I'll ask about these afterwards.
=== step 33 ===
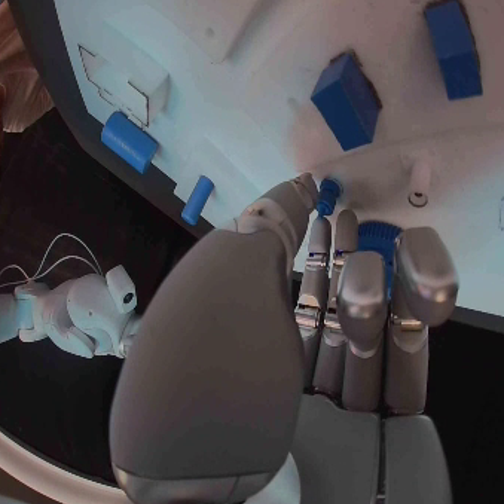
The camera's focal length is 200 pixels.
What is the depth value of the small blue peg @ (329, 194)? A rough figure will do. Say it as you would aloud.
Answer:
four inches
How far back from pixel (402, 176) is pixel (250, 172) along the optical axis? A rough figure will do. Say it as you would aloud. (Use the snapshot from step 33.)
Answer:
three inches
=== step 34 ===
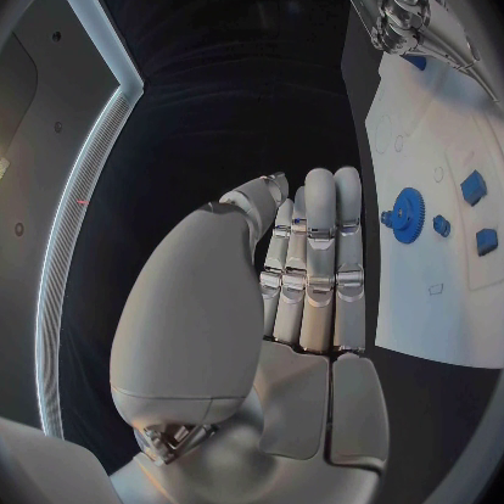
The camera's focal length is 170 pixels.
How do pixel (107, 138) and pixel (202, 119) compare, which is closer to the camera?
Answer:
pixel (202, 119)
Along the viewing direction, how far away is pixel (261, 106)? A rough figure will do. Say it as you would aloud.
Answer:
twenty-eight inches
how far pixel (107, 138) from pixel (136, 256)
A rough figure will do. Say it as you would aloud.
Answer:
forty-two inches
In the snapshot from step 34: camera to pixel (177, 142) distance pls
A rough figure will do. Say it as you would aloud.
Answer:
thirty-one inches
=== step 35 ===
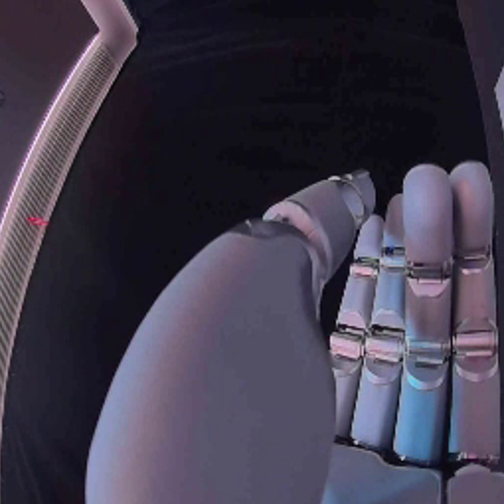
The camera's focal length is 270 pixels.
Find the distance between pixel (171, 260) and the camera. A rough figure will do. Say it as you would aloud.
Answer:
thirty inches
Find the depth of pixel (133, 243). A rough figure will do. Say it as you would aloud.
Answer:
thirty-four inches
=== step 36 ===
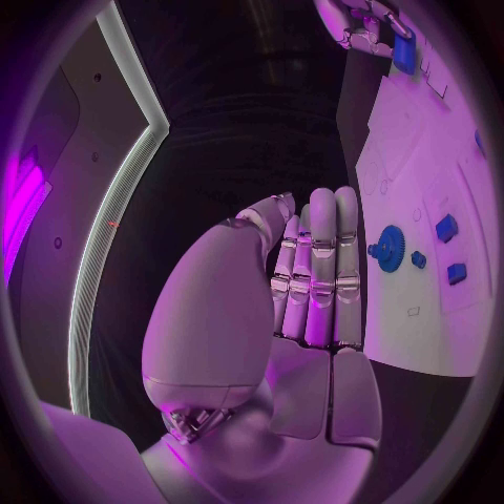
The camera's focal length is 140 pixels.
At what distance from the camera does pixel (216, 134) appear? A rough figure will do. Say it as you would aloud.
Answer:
thirty-seven inches
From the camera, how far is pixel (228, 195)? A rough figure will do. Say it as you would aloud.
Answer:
twenty-nine inches
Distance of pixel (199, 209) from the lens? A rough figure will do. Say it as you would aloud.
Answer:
thirty inches
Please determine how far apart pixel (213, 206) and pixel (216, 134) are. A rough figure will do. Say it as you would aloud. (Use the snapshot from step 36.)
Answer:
twenty-three inches
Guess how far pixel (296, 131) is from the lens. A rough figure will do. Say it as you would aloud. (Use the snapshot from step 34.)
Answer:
twenty-five inches
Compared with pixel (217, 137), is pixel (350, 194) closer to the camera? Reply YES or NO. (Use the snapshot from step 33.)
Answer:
YES
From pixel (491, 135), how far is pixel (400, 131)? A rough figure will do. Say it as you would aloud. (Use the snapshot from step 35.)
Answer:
thirteen inches
